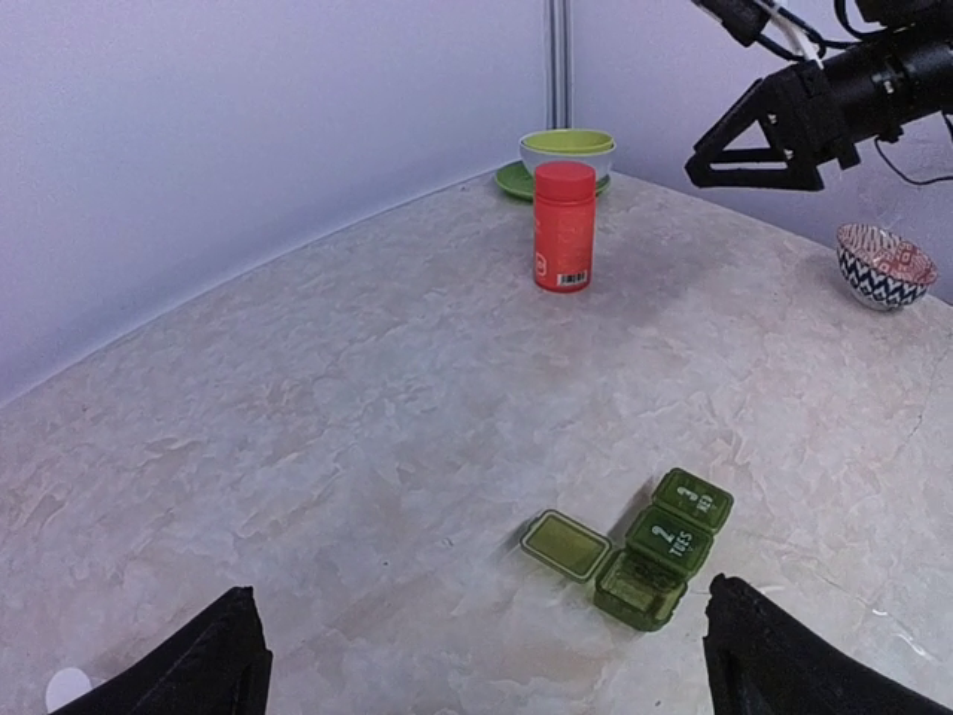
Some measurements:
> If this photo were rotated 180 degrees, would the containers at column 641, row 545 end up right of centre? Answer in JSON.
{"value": "no"}
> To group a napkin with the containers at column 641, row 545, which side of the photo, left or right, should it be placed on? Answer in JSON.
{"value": "right"}
